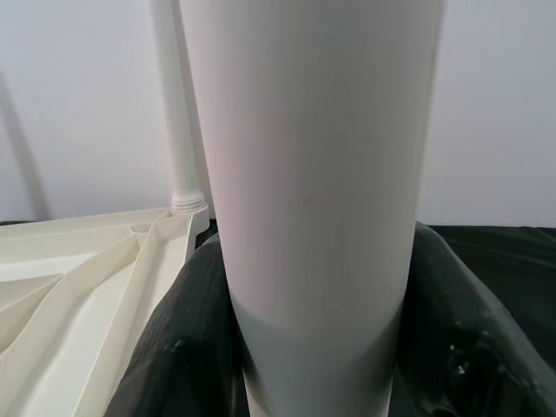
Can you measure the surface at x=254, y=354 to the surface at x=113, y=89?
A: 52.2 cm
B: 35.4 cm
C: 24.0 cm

A

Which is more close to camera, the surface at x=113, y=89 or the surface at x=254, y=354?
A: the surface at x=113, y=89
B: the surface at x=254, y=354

B

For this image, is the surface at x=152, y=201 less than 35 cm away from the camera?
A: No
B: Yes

A

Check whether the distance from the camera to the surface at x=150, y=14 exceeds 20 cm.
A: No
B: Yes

B

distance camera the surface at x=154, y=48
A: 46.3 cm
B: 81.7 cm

A

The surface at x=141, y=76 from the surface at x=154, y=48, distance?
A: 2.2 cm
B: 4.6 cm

B

